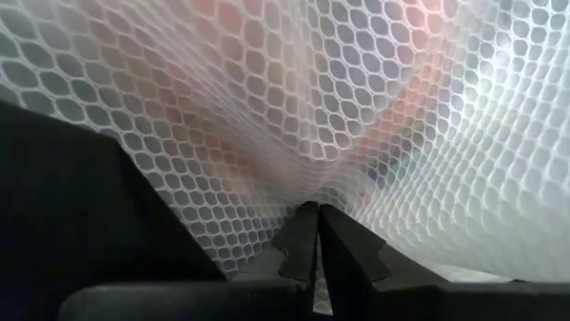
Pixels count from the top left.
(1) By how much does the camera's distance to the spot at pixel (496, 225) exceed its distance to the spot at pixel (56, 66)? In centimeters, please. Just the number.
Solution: 2.8
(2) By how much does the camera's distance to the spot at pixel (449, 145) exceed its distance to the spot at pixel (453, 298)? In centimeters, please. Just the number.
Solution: 8.3
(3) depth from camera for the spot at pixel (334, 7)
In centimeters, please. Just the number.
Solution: 10.2
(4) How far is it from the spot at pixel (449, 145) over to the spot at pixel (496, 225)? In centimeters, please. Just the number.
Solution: 3.5
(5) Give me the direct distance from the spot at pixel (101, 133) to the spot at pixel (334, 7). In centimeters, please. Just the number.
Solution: 8.6
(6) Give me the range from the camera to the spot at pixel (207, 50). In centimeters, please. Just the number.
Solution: 9.9
